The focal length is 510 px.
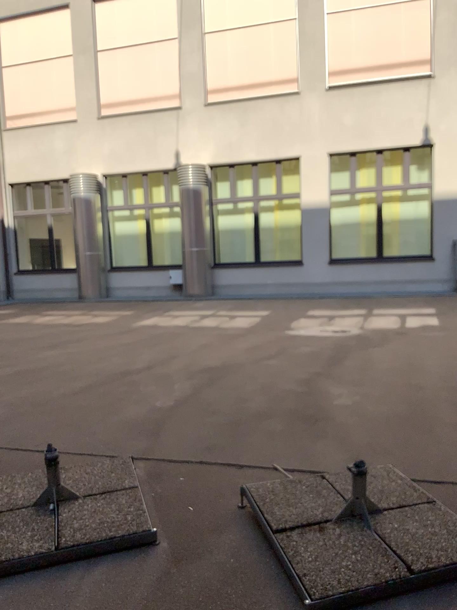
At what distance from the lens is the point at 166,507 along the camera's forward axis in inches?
102

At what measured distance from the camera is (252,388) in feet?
15.8

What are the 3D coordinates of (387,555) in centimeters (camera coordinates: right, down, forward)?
(63, 99, 203)

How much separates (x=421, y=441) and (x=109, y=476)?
1.98m

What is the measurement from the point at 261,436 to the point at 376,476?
106 cm

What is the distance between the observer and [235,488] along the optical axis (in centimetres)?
275

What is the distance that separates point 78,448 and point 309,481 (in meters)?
1.63

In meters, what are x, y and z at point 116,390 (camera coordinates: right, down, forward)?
(-1.05, 0.82, 4.80)

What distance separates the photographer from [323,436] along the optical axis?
3471 mm

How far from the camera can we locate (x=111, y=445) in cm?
345

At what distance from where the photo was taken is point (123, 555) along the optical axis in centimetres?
225

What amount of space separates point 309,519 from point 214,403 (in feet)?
7.12

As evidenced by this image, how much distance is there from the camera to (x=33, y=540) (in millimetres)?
2254

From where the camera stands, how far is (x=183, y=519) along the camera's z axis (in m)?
2.47

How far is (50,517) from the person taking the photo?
7.84 ft

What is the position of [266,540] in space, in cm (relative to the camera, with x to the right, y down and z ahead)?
(16, 104, 226)
